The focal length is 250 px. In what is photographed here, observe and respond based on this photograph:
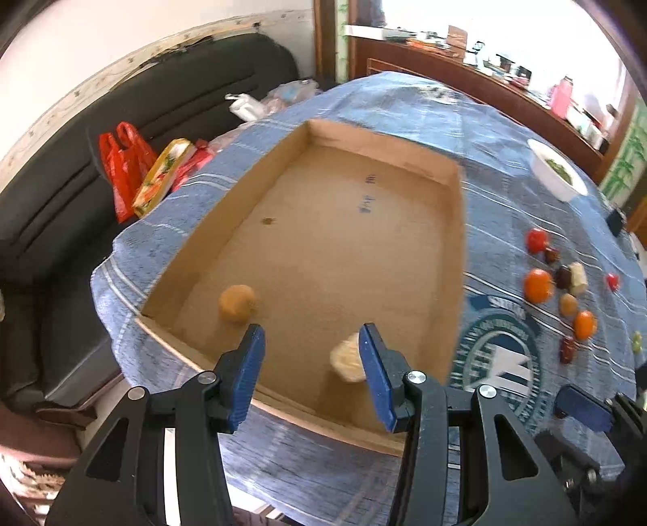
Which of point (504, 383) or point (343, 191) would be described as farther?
point (343, 191)

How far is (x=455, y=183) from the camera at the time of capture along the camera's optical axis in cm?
24.2

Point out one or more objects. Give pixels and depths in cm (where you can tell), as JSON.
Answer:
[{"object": "pale corn-like chunk", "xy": [349, 361], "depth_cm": 14.3}, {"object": "dark sofa", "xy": [61, 211]}, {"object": "shallow cardboard tray", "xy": [455, 227], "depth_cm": 21.2}, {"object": "white bowl", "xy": [556, 170]}, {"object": "round brown fruit", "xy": [237, 304], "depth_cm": 16.7}]

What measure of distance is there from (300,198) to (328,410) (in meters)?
0.20

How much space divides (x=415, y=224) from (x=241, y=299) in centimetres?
17.9

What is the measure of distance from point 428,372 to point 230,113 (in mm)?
1108

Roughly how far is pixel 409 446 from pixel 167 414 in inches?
2.91

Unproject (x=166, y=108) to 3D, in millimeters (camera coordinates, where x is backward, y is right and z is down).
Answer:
(-742, -591, -641)

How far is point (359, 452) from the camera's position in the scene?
5.14 inches

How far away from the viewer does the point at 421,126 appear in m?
0.36

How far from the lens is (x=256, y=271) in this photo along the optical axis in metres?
0.21

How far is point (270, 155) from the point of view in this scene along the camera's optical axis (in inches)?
9.72

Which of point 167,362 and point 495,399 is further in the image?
point 167,362

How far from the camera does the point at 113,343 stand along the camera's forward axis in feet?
0.54

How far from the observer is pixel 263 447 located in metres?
0.13

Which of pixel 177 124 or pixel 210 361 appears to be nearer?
pixel 210 361

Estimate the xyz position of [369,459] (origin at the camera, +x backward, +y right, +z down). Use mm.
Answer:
(-127, 39, 131)

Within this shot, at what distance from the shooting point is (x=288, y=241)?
0.731 feet
